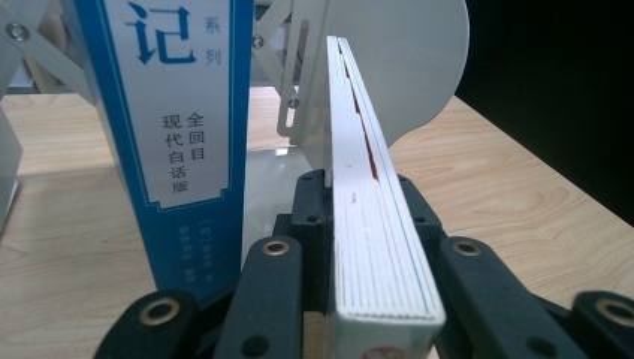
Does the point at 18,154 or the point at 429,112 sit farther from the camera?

Given the point at 18,154 and the point at 429,112, the farther one from the lens is the point at 18,154.

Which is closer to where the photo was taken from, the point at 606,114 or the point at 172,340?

Of the point at 606,114 and the point at 172,340, the shallower in depth is the point at 172,340.

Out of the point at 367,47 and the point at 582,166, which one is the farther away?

Of the point at 367,47 and the point at 582,166, the one farther from the camera is the point at 582,166.

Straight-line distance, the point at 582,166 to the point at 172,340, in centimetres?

Measured in 3D, the distance from the point at 582,166 to the point at 172,340 is 114.5 cm.

